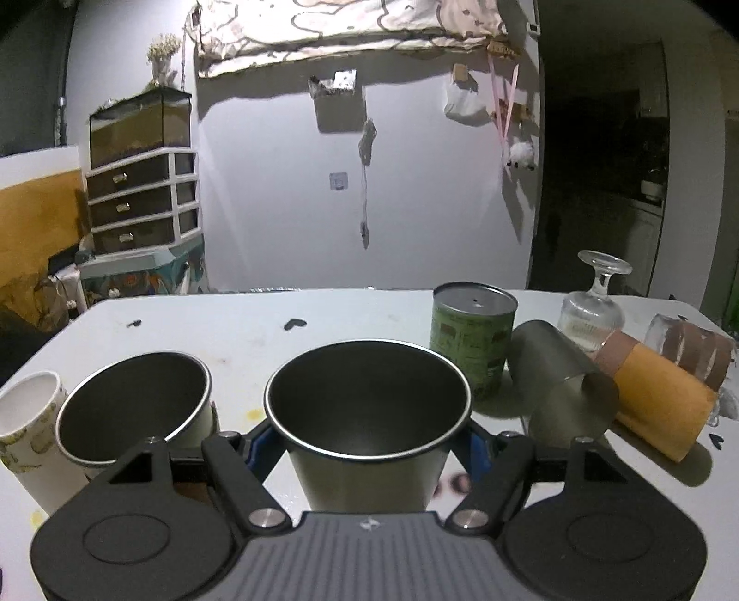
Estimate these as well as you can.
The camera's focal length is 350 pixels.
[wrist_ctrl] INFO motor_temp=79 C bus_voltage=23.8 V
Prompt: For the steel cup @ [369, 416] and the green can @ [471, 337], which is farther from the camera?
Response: the green can

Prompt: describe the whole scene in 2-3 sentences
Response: A white table holds metal cups, a patterned cup, a green can, an orange-brown cylinder lying on its side and some glassware, with a black gripper in the foreground. Behind it is a pale wall with a patterned cloth at the top and a few things hanging on it. A drawer unit with a glass tank on top stands to the left, and a dark doorway is on the right.

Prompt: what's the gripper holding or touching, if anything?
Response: It looks to have a metal cup between its fingers.

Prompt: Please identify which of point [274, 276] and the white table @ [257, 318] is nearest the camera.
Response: the white table @ [257, 318]

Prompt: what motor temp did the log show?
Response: The motor temp was 79 C.

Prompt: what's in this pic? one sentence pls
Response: A black gripper is at a metal cup on a white table, with other cups, a green can and an upside-down stemmed glass around it.

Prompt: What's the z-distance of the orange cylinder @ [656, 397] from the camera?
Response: 19.1 cm

